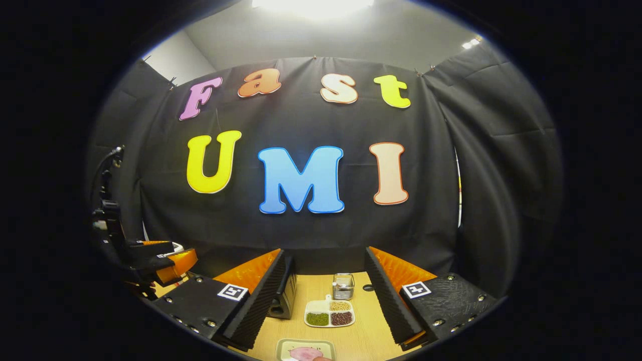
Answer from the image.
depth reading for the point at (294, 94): 62.6 centimetres
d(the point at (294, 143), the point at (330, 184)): 24.1 centimetres
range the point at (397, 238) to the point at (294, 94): 89.6 centimetres
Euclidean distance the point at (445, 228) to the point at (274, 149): 93.0 centimetres
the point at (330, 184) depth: 63.1 centimetres
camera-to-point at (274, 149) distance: 61.5 centimetres
